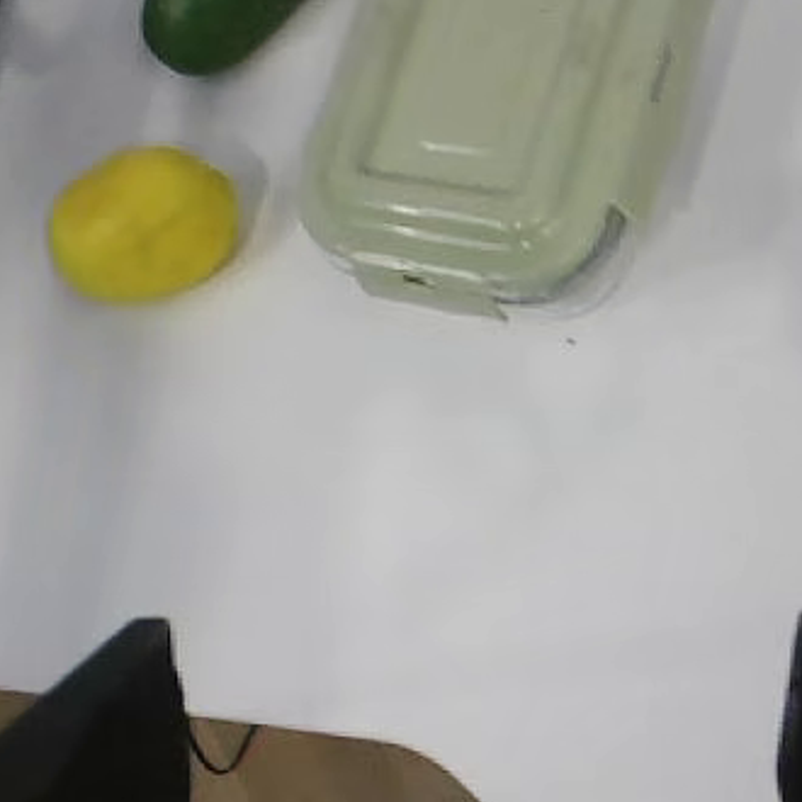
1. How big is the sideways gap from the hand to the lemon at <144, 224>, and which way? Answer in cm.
left 10.4 cm
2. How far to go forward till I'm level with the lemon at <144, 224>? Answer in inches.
11.6 in
